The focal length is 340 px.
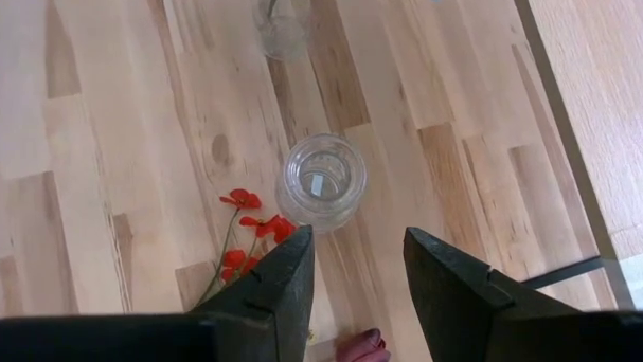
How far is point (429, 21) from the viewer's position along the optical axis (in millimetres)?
373

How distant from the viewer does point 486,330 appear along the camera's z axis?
60 mm

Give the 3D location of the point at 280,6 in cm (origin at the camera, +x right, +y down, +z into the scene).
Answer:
(-4.4, -18.6, 36.5)

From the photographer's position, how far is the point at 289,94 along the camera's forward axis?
0.353m

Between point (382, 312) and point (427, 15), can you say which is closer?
point (382, 312)

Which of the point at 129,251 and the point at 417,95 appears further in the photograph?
the point at 417,95

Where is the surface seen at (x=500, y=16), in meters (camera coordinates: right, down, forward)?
(0.203, -0.187, 0.379)

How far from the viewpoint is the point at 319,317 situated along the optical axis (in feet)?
1.068

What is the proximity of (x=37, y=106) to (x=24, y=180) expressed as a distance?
0.072m

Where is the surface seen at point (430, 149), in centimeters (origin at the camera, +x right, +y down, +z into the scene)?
(11.4, -3.3, 35.4)

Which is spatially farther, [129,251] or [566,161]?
[566,161]

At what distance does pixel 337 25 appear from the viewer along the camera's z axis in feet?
1.200

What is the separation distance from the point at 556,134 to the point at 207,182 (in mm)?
373

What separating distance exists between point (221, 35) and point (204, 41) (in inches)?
0.73

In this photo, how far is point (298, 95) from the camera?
0.353m

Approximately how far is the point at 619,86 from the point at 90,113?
43.4 centimetres

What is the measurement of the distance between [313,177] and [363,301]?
174mm

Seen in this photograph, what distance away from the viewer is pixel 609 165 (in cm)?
20.5

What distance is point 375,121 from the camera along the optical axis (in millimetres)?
354

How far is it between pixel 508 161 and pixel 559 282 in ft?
0.437

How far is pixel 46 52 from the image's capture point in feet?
1.125
